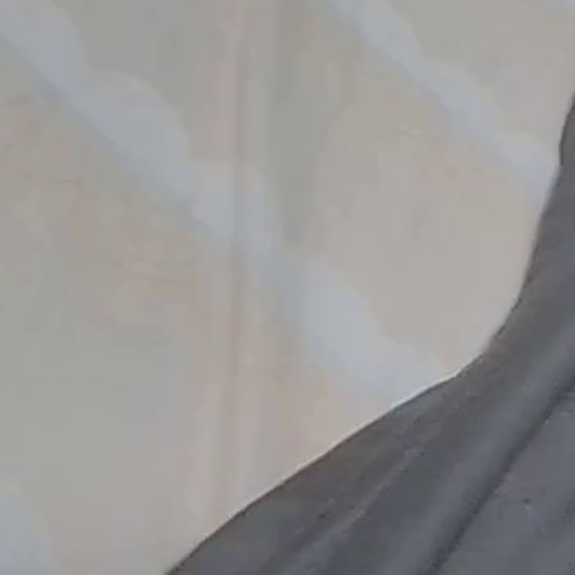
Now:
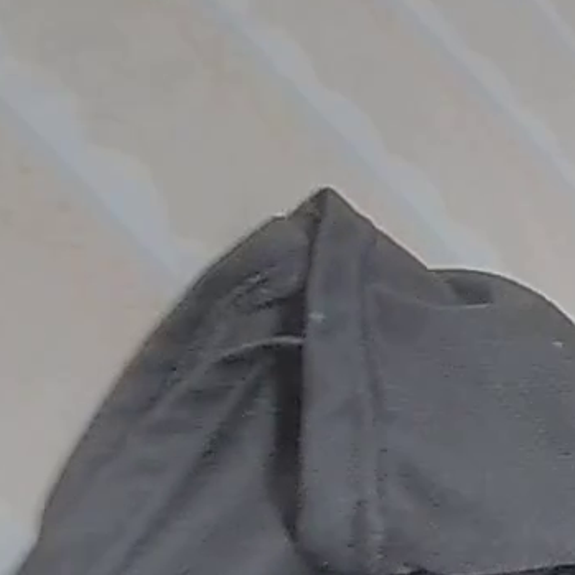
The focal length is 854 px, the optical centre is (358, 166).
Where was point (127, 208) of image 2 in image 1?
out of view
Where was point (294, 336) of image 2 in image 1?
out of view
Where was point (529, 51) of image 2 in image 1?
out of view
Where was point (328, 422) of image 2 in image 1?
out of view
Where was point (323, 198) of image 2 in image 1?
out of view
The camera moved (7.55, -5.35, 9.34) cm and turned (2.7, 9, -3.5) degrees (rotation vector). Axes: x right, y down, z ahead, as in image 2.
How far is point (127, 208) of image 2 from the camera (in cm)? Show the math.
Same point in image 1: out of view, so can't triangulate
Depth ≈ 18.7 cm
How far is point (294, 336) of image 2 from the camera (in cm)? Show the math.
Same point in image 1: out of view, so can't triangulate
Depth ≈ 18.2 cm
